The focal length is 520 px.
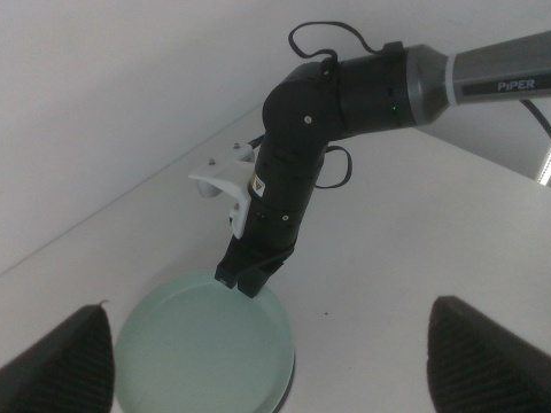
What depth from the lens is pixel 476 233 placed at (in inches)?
26.57

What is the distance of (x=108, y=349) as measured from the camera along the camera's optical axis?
114 mm

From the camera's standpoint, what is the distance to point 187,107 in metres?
0.76

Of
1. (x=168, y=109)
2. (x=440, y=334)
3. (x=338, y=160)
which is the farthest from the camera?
(x=338, y=160)

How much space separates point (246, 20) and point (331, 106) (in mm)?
451

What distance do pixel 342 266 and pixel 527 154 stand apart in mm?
446

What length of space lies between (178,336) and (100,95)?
1.003 ft

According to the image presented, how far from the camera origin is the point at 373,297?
0.61 metres

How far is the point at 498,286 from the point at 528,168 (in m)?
0.37

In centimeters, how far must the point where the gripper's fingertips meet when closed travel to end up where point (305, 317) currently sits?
48.6

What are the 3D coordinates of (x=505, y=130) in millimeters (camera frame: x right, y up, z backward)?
(386, 128, -890)

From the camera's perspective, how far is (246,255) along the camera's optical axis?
1.576ft

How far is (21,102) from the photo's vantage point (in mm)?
556

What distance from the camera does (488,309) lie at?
59.4 cm

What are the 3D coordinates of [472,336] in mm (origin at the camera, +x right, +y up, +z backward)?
(36, -24, -97)

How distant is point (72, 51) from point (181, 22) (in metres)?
0.16

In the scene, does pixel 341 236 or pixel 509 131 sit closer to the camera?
pixel 341 236

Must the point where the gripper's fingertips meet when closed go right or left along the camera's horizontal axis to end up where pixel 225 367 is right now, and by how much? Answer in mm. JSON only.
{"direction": "left", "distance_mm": 53}

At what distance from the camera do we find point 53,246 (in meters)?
0.69

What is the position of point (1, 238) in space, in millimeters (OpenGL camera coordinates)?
(-332, -38, -623)

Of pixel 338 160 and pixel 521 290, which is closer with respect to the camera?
pixel 521 290

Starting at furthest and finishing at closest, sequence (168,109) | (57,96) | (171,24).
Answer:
(168,109)
(171,24)
(57,96)

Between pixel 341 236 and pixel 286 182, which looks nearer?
pixel 286 182

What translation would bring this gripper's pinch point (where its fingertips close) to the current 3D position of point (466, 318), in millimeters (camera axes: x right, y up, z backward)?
(38, 7, 15)

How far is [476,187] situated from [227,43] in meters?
0.41

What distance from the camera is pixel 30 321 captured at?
0.60m

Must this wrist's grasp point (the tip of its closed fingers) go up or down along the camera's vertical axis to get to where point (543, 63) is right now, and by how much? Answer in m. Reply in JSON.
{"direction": "up", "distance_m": 0.116}
